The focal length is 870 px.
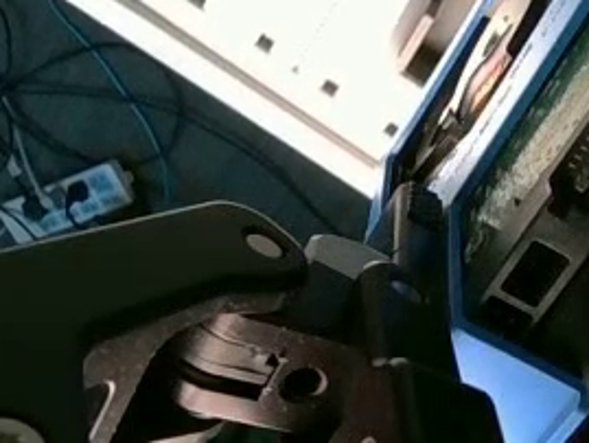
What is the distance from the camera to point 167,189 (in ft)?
4.82

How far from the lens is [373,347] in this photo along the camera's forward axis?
0.338 feet

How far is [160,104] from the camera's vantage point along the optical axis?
4.638ft

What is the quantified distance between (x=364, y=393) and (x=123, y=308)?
2.8 cm

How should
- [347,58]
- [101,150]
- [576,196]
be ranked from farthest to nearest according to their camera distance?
[101,150]
[347,58]
[576,196]

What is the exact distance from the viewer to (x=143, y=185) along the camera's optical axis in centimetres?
147.3

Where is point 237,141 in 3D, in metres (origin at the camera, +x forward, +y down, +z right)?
(1.411, -0.122, -0.085)

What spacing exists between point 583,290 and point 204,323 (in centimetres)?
5.7

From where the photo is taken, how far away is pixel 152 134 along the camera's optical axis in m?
1.44

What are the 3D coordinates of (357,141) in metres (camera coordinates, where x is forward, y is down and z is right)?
(0.483, -0.043, 0.036)

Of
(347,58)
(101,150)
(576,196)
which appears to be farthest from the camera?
(101,150)

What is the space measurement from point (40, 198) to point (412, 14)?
116.4 cm

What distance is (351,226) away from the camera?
4.685 feet

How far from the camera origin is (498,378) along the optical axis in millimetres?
129

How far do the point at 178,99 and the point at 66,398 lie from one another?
1350 millimetres

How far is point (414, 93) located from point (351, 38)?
0.04 metres

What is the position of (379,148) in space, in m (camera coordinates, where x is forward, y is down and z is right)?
(0.483, -0.040, 0.048)

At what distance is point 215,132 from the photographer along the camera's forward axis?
1.41m

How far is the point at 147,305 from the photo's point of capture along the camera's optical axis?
9.4 cm

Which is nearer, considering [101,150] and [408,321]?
[408,321]

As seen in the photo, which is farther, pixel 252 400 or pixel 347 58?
pixel 347 58

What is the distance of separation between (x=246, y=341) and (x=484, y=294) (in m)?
0.04

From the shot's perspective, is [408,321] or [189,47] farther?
[189,47]
